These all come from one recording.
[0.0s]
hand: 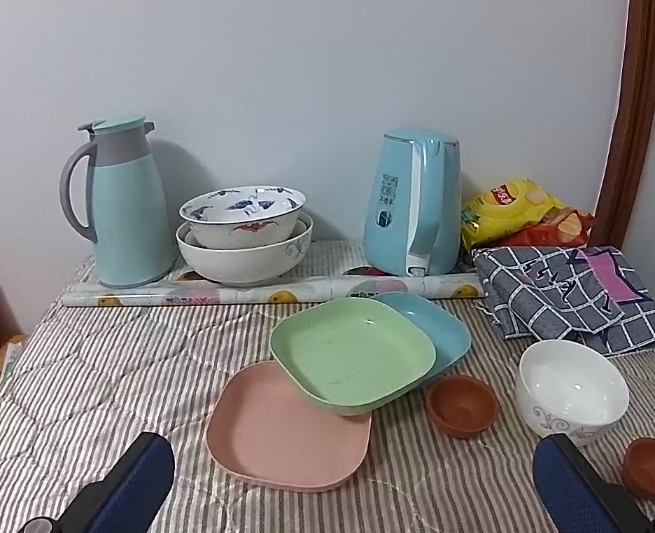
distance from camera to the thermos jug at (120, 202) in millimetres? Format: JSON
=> {"estimate_mm": 538}
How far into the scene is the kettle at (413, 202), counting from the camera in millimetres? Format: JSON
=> {"estimate_mm": 552}
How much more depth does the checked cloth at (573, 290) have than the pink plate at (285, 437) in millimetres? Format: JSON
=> {"estimate_mm": 152}
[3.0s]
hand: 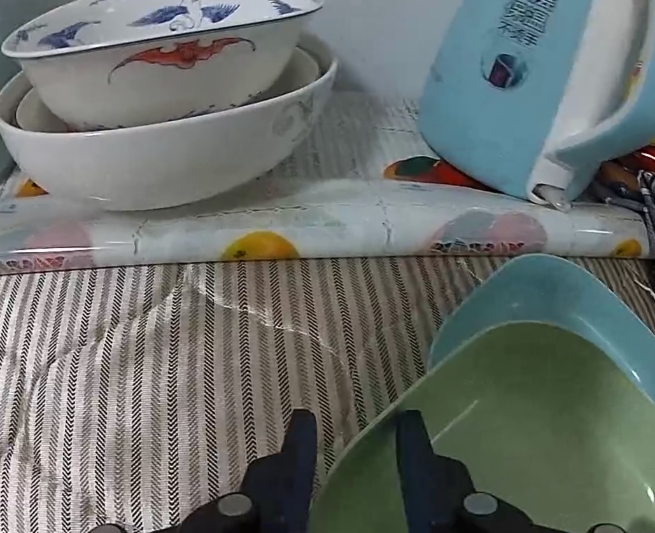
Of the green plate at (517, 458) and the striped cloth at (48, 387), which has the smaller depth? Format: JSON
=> {"estimate": "green plate"}
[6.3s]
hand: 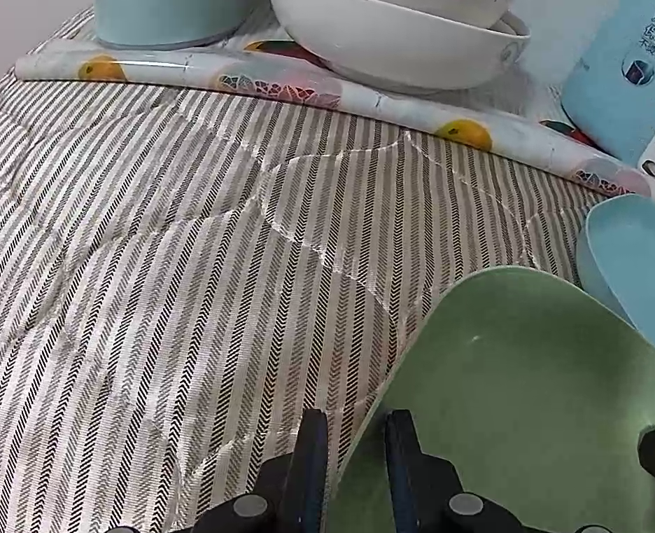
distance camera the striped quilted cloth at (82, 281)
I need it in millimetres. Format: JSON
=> {"estimate_mm": 168}
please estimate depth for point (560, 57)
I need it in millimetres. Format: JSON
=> {"estimate_mm": 373}
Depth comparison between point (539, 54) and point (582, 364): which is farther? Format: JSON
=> {"estimate": "point (539, 54)"}
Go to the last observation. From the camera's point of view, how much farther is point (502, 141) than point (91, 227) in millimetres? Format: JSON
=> {"estimate_mm": 73}
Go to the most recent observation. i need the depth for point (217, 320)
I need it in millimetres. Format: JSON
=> {"estimate_mm": 169}
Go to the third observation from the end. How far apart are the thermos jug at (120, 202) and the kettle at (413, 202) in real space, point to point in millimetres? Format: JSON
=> {"estimate_mm": 393}
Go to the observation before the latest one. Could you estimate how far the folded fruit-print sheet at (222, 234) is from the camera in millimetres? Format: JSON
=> {"estimate_mm": 199}
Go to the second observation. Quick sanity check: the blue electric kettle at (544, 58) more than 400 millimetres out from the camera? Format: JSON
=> {"estimate": false}
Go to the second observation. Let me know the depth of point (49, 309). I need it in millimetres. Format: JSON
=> {"estimate_mm": 181}
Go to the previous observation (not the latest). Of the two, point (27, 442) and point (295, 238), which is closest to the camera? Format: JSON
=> {"estimate": "point (27, 442)"}
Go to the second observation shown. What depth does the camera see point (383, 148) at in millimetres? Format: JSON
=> {"estimate_mm": 296}
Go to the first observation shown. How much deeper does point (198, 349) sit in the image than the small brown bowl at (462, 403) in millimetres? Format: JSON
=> {"estimate_mm": 85}
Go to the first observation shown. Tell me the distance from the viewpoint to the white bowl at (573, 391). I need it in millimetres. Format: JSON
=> {"estimate_mm": 381}
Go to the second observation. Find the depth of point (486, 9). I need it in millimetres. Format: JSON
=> {"estimate_mm": 218}
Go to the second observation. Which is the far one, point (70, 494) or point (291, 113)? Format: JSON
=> {"estimate": "point (291, 113)"}
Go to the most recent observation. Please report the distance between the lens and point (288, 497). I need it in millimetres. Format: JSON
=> {"estimate_mm": 78}
